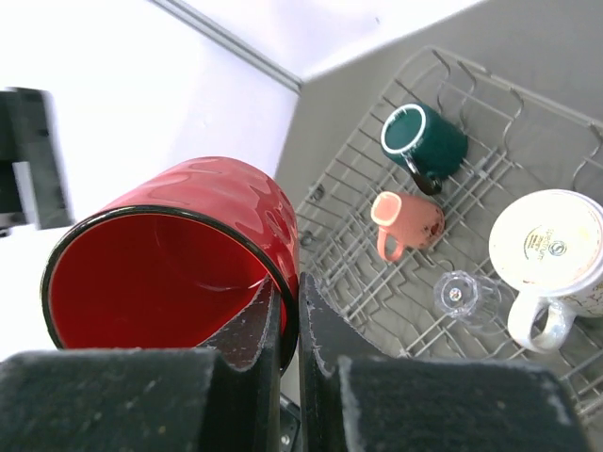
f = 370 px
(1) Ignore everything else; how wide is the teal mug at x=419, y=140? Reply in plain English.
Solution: About 8.2 cm across.
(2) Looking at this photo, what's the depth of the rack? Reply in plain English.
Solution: Approximately 44.5 cm.
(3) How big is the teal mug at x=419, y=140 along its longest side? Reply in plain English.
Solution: Best guess, 11.9 cm.
